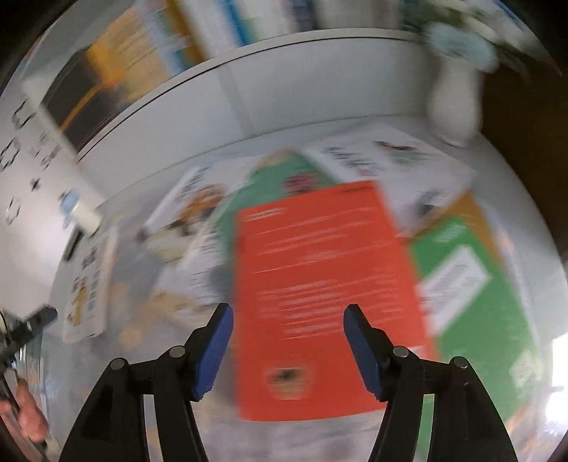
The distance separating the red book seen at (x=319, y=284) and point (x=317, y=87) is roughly 35.0 centimeters.
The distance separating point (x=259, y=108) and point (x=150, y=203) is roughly 29.2 centimeters.
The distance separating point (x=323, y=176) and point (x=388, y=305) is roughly 18.8 centimeters.
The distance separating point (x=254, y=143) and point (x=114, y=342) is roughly 43.4 centimeters.
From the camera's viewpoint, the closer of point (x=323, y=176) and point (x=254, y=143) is point (x=323, y=176).
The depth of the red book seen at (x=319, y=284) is 19.9 centimeters.
